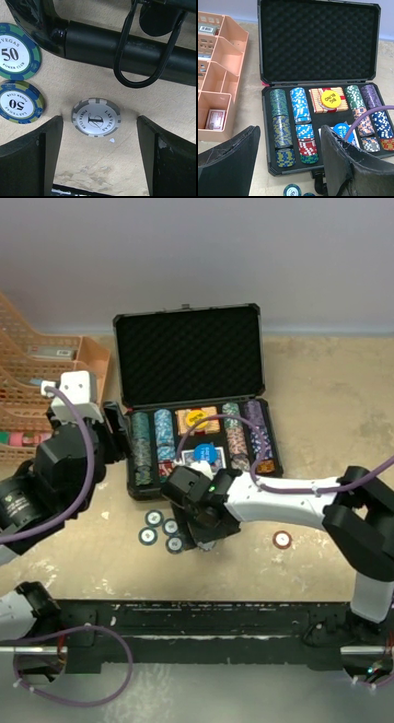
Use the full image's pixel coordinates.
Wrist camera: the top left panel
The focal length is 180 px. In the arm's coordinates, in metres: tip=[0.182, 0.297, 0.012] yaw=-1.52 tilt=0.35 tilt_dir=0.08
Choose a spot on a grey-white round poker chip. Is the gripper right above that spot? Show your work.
Grey-white round poker chip: at (96, 117)
Going straight down, the gripper lands at: (99, 118)
Gap right in the image: about -0.003 m
Gap up in the image: about 0.003 m
Image right, in the arm's axes = (cos(yaw), sin(yaw)) = (cos(-1.52), sin(-1.52)) = (0.051, -0.999)
Image up, in the arm's axes = (-sin(yaw), cos(yaw)) = (0.999, 0.051)
Move = gap right * image right + gap up * image up = -0.003 * (0.051, -0.999) + 0.003 * (0.999, 0.051) = (0.003, 0.003) m
Target = tip + move = (0.182, 0.297) + (0.003, 0.003) = (0.185, 0.300) m
Distance to move = sqrt(0.003^2 + 0.003^2) = 0.004 m
Lined up (within 0.02 m)? 0.004 < 0.02, so yes
